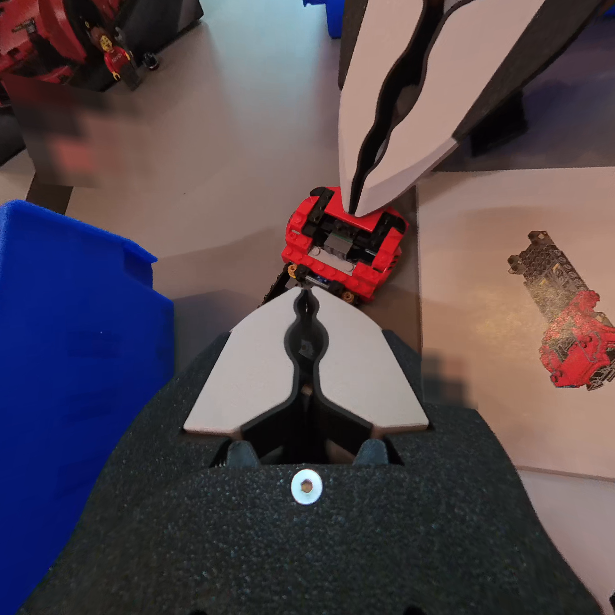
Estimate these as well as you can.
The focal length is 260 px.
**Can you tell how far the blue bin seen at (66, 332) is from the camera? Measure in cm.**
9.3

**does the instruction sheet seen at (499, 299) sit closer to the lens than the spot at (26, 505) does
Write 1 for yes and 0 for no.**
0

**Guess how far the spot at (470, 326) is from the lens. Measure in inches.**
6.0

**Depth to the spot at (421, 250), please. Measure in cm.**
17.0

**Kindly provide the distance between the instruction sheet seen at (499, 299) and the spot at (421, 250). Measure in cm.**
5.4

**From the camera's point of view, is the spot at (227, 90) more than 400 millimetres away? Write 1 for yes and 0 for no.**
0

